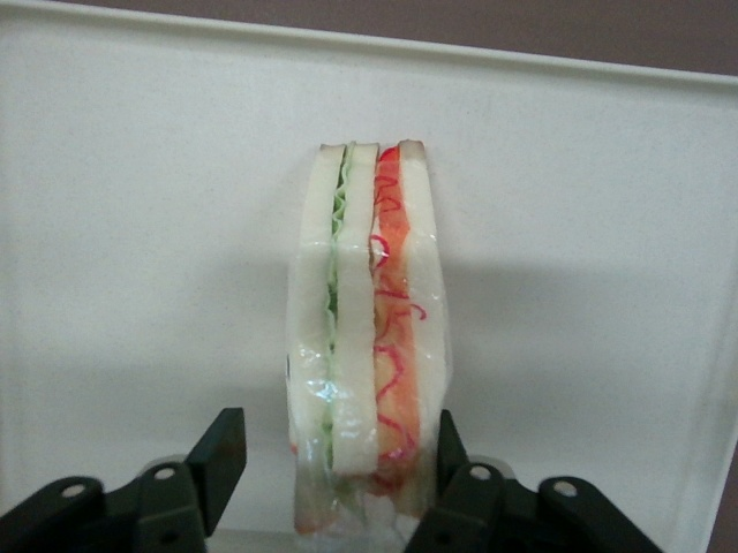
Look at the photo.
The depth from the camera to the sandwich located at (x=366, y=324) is 13 centimetres.
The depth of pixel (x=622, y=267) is 21 centimetres.
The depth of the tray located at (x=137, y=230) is 20 centimetres.
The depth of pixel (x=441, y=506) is 9 centimetres.
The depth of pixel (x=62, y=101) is 19 centimetres.
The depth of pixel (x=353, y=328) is 13 centimetres.
